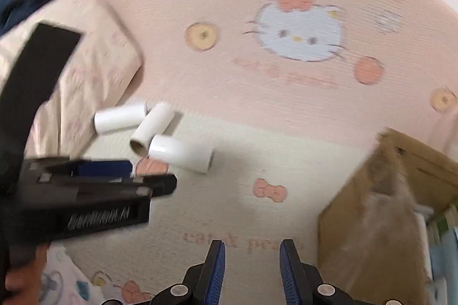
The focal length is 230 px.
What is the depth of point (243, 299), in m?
0.28
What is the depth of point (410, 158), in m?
0.23
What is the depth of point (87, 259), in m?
0.25
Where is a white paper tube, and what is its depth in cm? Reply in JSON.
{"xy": [193, 157], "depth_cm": 37.0}
